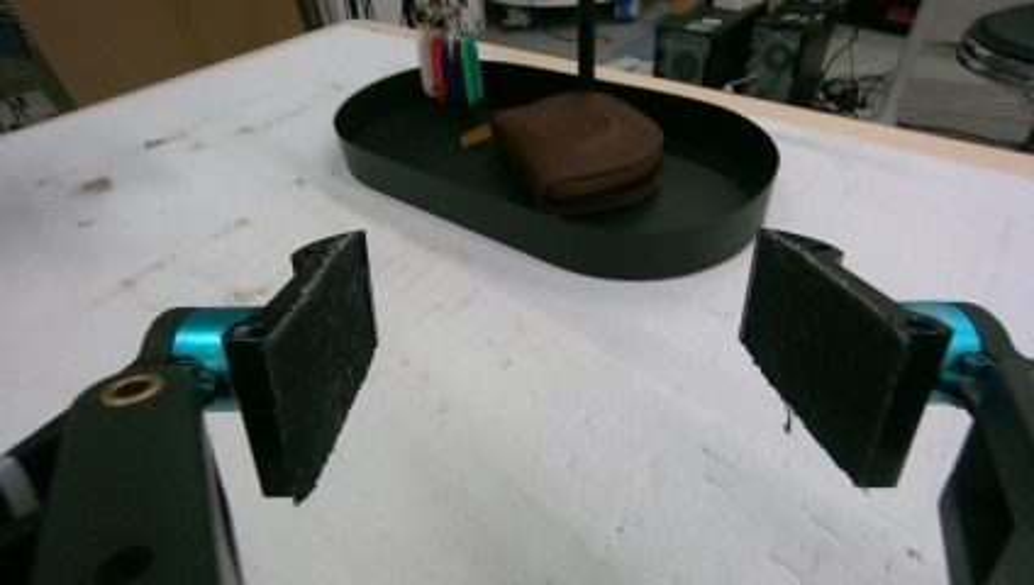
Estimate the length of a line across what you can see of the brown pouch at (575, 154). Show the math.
Actual size ≈ 8.5 cm
Edge pixels: (516, 172), (659, 129)
Size in the image = √((659 − 516)² + (172 − 129)²) = 149 px
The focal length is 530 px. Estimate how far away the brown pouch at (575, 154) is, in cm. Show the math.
Distance from the camera = focal length × actual size / size in the image = 530 × 8.5 / 149 = 30.2 cm
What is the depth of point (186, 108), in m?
0.481
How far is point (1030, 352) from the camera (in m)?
0.208
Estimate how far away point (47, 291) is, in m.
0.291
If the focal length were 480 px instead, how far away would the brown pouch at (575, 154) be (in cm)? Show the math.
Distance from the camera = focal length × actual size / size in the image = 480 × 8.5 / 149 = 27.4 cm
